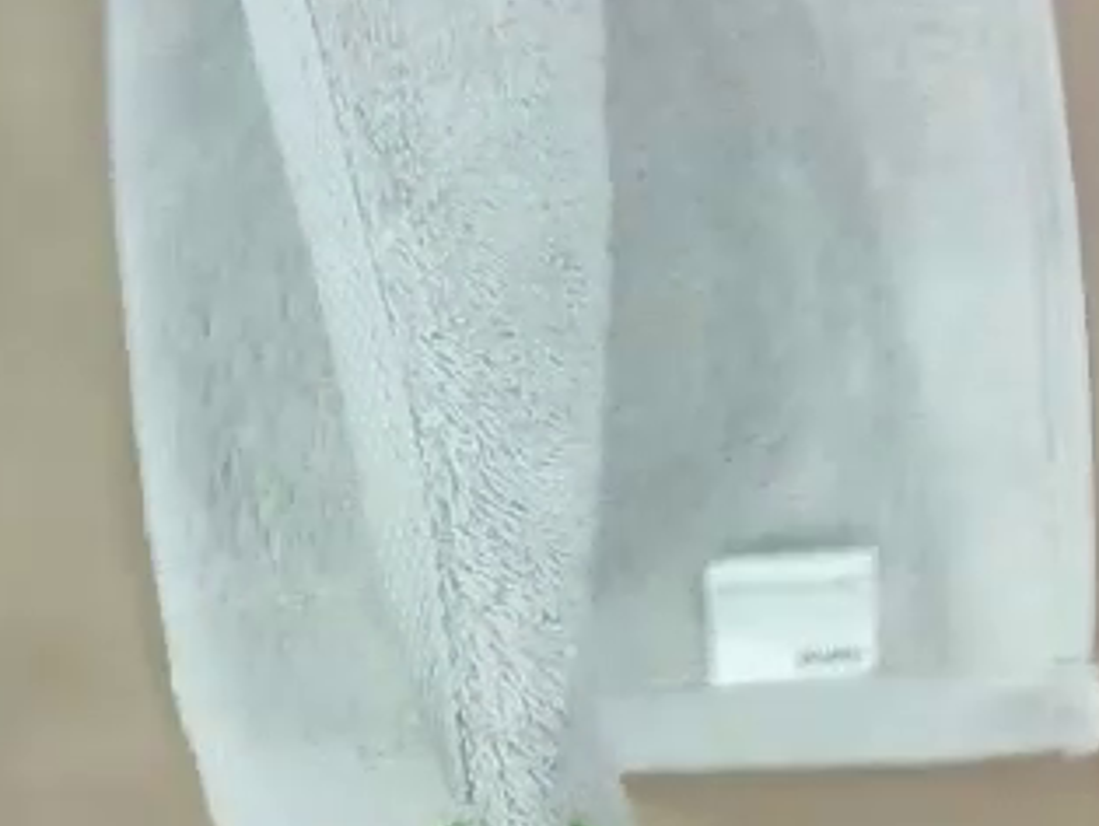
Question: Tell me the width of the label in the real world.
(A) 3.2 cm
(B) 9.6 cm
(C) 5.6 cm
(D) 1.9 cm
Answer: A

